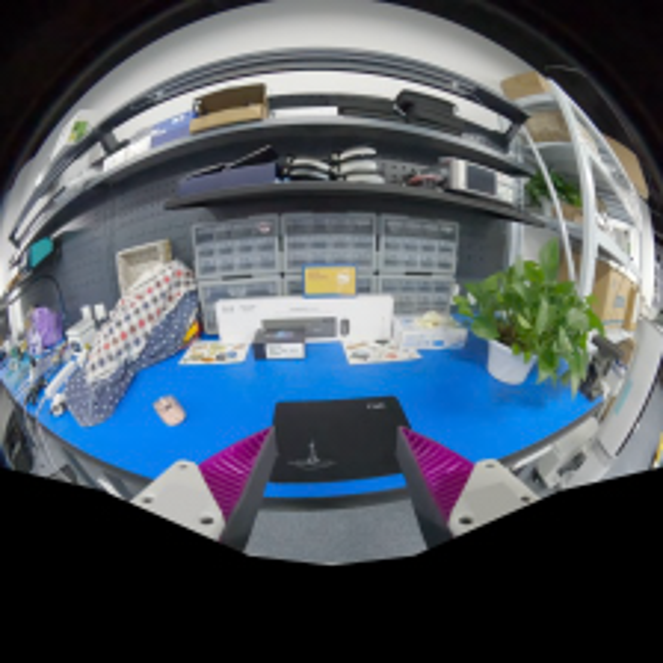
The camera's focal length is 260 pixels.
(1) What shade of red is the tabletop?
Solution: It isn't red; it's blue.
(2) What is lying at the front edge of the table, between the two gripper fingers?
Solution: It is a flat, black, rectangular object with a small pale design on it.
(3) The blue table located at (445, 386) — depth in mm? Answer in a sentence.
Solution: From the lens, the blue table located at (445, 386) is about 576 mm away.
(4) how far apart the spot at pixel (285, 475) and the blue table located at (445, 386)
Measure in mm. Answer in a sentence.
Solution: From the spot at pixel (285, 475) to the blue table located at (445, 386) it is 420 mm.
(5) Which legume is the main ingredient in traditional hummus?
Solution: Chickpeas
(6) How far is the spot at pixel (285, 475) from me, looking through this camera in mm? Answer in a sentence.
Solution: Relative to the camera, the spot at pixel (285, 475) sits at a depth of 359 mm.
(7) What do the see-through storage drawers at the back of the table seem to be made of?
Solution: Clear plastic
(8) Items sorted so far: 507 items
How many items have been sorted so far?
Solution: 507 items
